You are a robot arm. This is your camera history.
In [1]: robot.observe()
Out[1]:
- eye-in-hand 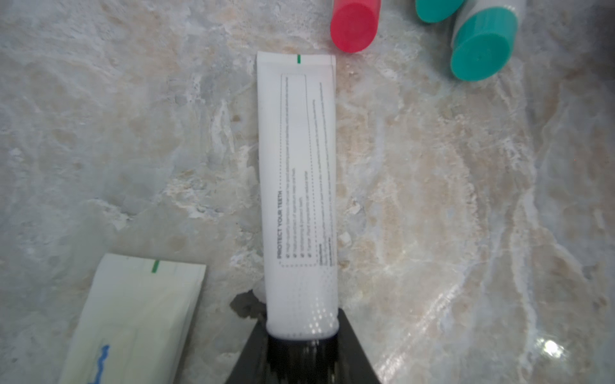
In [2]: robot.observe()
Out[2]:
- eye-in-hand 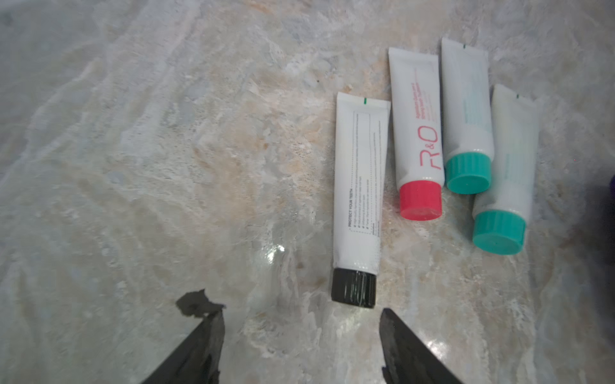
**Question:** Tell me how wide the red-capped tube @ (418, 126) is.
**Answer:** Roughly 3.6 centimetres

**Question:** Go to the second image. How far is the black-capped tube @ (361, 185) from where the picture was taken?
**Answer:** Roughly 15.5 centimetres

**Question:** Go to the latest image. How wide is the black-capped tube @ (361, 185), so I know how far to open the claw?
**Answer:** Roughly 3.5 centimetres

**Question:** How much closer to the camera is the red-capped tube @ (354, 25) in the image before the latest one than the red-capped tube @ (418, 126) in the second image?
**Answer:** 4.8 centimetres

